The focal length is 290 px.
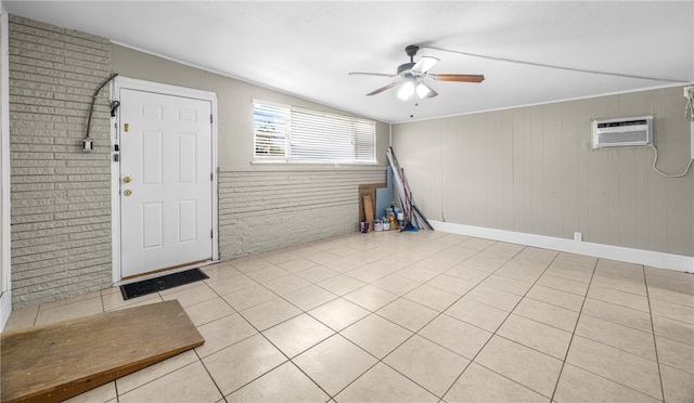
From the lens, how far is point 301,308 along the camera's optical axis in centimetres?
278

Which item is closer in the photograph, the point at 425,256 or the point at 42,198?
the point at 42,198

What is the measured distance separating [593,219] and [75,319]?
634 centimetres

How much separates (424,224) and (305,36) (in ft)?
14.9

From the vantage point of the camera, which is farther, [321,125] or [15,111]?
[321,125]

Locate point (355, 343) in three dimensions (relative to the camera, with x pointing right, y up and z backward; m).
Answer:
(0.06, -1.08, -2.20)

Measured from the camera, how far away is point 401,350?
212cm

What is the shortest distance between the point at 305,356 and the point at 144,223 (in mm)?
2747

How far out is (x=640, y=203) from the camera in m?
3.99

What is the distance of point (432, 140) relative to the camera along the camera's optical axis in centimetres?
613

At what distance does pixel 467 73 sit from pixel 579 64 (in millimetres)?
1154

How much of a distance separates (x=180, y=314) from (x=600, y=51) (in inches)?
187

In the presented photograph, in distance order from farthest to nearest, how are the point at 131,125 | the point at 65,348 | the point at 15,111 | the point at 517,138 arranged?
the point at 517,138 > the point at 131,125 > the point at 15,111 > the point at 65,348

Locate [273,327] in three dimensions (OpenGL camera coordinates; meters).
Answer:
(-0.61, -1.06, -2.44)

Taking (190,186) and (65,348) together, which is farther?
(190,186)

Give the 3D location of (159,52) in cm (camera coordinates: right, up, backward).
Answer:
(-226, 180, -351)

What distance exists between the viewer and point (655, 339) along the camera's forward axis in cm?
223

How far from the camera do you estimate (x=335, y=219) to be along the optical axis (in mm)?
5746

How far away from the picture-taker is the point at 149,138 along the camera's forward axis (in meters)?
3.51

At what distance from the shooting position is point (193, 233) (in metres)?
3.94

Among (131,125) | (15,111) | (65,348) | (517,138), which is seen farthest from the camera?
(517,138)

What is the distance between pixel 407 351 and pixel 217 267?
2.90 metres

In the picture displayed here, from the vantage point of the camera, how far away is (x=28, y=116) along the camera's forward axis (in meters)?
2.76
